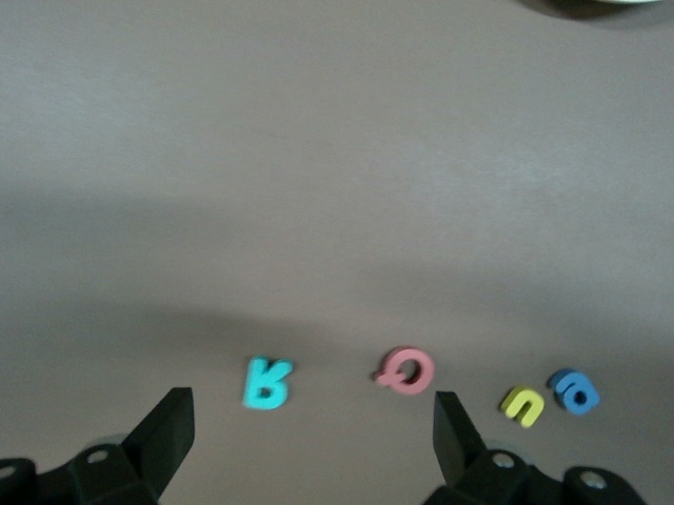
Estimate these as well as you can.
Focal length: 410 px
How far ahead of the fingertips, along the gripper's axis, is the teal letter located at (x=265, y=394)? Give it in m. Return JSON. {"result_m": 0.104}
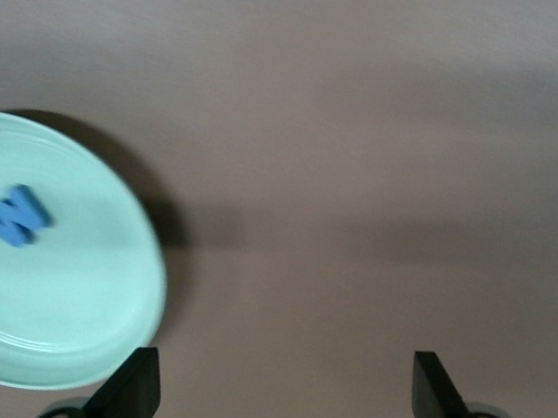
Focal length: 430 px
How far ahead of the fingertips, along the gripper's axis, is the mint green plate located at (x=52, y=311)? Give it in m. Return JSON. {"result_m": 0.146}
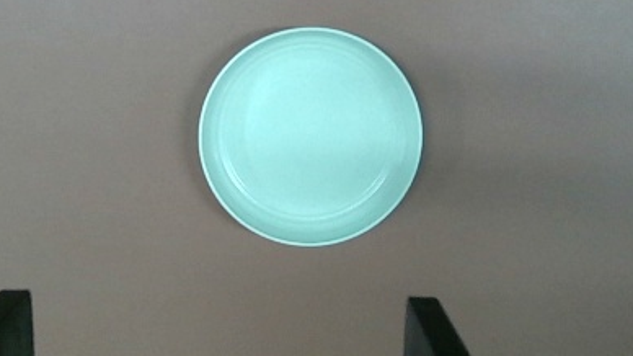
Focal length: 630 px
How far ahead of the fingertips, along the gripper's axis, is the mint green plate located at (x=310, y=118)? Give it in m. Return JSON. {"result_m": 0.421}
